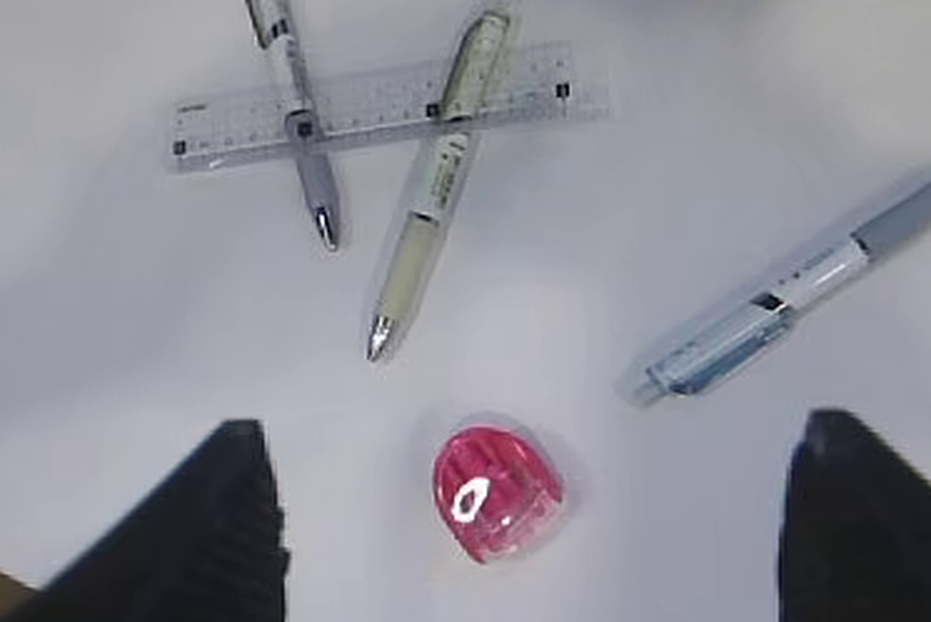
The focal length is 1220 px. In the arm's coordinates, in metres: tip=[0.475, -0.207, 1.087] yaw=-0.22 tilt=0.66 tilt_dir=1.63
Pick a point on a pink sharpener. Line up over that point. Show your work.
Pink sharpener: pixel (492, 498)
Going straight down, the gripper lands at: (693, 440)
Gap right in the image ≈ -0.066 m
Gap up in the image ≈ -0.018 m
Image right, in the arm's axes = (cos(yaw), sin(yaw)) = (cos(-0.22), sin(-0.22)) = (0.976, -0.218)
Image up, in the arm's axes = (-sin(yaw), cos(yaw)) = (0.218, 0.976)
Move = gap right · image right + gap up · image up = -0.066 · (0.976, -0.218) + (-0.018) · (0.218, 0.976) = (-0.068, -0.003) m
New position = tip + move = (0.475, -0.207) + (-0.068, -0.003) = (0.407, -0.210) m
Distance to move = √((-0.068)² + (-0.003)²) = 0.068 m
Lined up before the move (within 0.02 m)? 0.068 ≥ 0.02, so no
